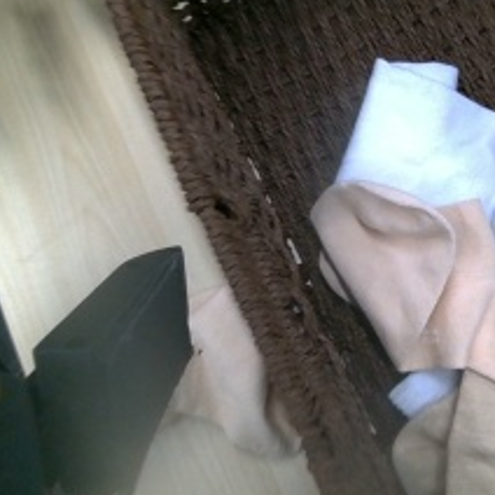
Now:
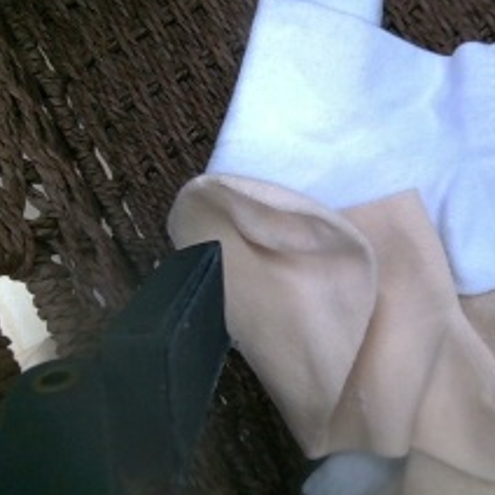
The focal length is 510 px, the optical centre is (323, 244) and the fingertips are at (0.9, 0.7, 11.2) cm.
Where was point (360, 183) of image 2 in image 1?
[440, 193]
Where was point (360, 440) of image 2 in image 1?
[433, 361]
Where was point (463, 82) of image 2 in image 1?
out of view
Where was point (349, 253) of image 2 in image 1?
[439, 235]
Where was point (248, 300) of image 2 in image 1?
[364, 264]
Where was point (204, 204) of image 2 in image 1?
[340, 199]
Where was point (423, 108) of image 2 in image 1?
[483, 147]
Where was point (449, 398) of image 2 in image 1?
[494, 334]
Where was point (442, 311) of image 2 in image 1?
[492, 278]
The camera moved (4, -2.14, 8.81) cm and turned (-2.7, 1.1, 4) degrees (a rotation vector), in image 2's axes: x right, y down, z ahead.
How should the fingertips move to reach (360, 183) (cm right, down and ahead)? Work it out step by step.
In image 1: (440, 193)
Lens distortion: small
With the camera's turn undone = (440, 193) rotated by (2.7, -1.1, -4) degrees = (426, 161)
Disparity in x = 426 - 360 = 66 px
Pixels from centre = 426 - 323 = 103 px
Depth = (focal length * move right - pixels from centre * move ahead) / disparity = (510 * 4 - 103 * 8.81) / 66 = (2040 - 907.43) / 66 = 1132.57 / 66 = 17.2 cm
Right of the camera = (x - centre x) * depth / focal length = (360 - 323) * 17.2 / 510 = 1.2 cm
Down from the camera = (y - centre y) * depth / focal length = (183 - 244) * 17.2 / 510 = -2.1 cm
From the fingertips = (right, down, depth) - fingertips = (1.2, -2.1, 17.2) - (0.9, 0.7, 11.2) = (0.3, -2.8, 6.0) cm
Between the fingers? no
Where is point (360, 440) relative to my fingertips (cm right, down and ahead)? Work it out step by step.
In image 1: (433, 361)
Lens distortion: small
With the camera's turn undone = (433, 361) rotated by (2.7, -1.1, -4) degrees = (429, 328)
Disparity in y = 328 - 440 = -112 px
Pixels from centre = 328 - 244 = 84 px
Depth = (focal length * move down - pixels from centre * move ahead) / disparity = (510 * (-2.14) - 84 * 8.81) / (-112) = (-1091.4 - 740.04) / (-112) = -1831.44 / (-112) = 16.4 cm
Right of the camera = (x - centre x) * depth / focal length = (360 - 323) * 16.4 / 510 = 1.2 cm
Down from the camera = (y - centre y) * depth / focal length = (440 - 244) * 16.4 / 510 = 6.3 cm
From the fingertips = (right, down, depth) - fingertips = (1.2, 6.3, 16.4) - (0.9, 0.7, 11.2) = (0.3, 5.6, 5.2) cm
Between the fingers? no
